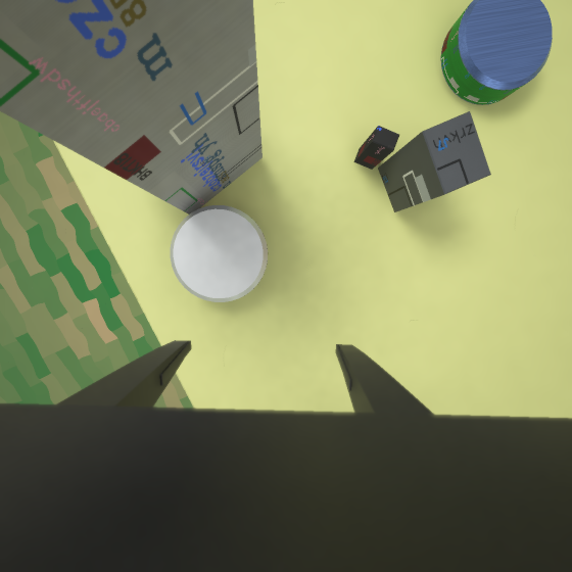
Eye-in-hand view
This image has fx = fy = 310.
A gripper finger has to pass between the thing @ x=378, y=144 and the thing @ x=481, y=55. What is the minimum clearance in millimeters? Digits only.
93
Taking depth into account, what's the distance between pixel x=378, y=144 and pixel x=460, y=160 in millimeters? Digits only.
63
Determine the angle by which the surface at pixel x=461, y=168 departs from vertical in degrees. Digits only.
90
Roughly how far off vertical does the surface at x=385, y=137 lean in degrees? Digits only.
90
